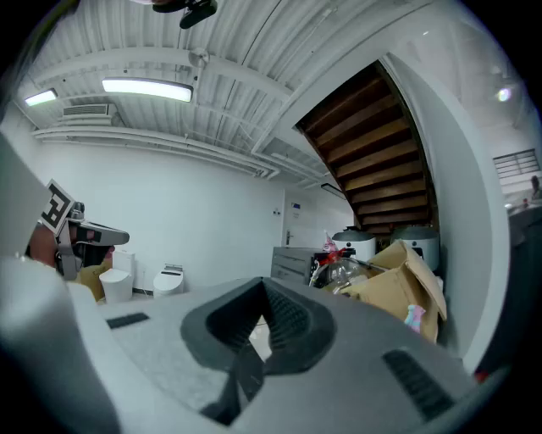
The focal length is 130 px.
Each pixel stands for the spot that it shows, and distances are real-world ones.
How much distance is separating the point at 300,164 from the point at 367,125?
128.3 centimetres

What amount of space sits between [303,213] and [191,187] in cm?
253.5

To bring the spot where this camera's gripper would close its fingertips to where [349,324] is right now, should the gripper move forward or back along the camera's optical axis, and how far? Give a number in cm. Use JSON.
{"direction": "back", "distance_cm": 6.3}

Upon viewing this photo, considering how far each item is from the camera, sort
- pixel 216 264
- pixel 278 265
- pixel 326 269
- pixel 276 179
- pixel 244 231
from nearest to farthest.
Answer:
pixel 326 269 → pixel 278 265 → pixel 216 264 → pixel 244 231 → pixel 276 179

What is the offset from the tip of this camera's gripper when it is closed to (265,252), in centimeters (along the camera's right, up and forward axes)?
(0.3, -68.5, 244.3)

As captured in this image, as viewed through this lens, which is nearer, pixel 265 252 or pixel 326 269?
pixel 326 269

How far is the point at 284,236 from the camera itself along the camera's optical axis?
2.80 meters

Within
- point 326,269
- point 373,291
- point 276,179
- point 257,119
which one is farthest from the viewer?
point 276,179

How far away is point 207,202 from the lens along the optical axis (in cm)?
211.8

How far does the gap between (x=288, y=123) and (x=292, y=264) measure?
161.6 centimetres

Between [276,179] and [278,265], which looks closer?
[278,265]

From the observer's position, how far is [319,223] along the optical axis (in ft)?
11.06

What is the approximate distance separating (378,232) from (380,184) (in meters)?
0.98

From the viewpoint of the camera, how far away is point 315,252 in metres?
0.85

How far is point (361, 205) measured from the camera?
78.10 inches

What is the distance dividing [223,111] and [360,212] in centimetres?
265.2

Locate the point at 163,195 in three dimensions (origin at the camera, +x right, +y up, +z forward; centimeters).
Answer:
(-169.0, 34.4, 178.2)

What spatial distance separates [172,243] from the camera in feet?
5.83

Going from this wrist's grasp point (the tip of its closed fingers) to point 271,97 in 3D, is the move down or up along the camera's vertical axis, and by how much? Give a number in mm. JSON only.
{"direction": "up", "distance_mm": 1497}

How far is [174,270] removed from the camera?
1.68 m

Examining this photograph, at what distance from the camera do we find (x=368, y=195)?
1.69 meters

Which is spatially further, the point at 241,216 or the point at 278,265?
the point at 241,216

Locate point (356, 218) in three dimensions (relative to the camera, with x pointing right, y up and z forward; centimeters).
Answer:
(169.5, -4.1, 210.2)

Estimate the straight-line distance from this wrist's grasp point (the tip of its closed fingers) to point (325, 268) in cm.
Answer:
88.9

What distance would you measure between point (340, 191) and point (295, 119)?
8.048ft

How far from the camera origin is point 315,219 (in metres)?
3.31

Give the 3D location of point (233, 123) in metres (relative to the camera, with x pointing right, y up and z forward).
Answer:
(-0.487, 1.400, 1.651)
